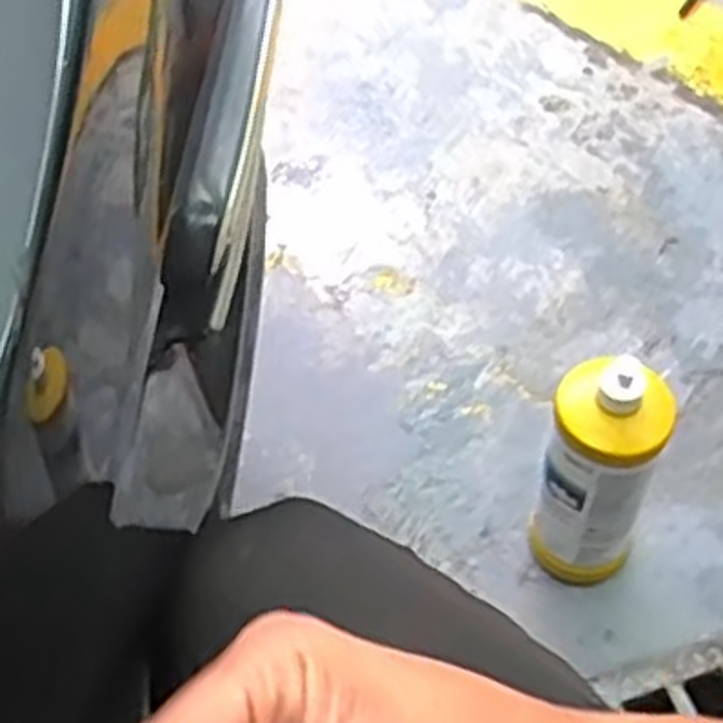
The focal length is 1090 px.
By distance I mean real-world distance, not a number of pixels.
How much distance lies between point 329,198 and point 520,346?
0.892 feet

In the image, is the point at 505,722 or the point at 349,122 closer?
the point at 505,722

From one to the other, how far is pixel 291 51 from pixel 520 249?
0.387 meters

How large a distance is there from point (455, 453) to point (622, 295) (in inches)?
9.83

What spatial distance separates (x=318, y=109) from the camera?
4.065ft

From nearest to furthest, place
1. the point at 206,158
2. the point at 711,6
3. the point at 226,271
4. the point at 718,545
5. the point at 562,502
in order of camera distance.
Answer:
the point at 206,158 → the point at 226,271 → the point at 562,502 → the point at 718,545 → the point at 711,6

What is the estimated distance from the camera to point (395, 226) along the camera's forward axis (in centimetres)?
113.1

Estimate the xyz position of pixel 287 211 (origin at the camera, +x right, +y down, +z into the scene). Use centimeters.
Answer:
(-7.6, -15.6, 113.5)

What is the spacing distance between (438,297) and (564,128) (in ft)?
0.948

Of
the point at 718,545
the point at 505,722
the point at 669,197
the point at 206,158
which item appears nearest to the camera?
the point at 505,722

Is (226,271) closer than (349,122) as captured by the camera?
Yes

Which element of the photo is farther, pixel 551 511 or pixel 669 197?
pixel 669 197

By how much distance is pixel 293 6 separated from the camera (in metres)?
1.304

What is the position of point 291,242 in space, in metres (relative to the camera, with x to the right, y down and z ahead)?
(-0.071, -0.121, 1.110)

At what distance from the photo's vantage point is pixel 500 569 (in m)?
0.902

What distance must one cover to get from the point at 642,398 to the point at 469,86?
2.029 feet

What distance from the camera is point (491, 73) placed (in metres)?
1.267

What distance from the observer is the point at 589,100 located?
1239 millimetres

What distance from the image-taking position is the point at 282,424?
0.972m

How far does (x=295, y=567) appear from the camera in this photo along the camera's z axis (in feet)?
1.741

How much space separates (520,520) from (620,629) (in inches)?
4.73

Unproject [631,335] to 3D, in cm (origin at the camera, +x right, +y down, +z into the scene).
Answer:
(26.0, -2.5, 104.5)

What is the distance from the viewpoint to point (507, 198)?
1145 millimetres
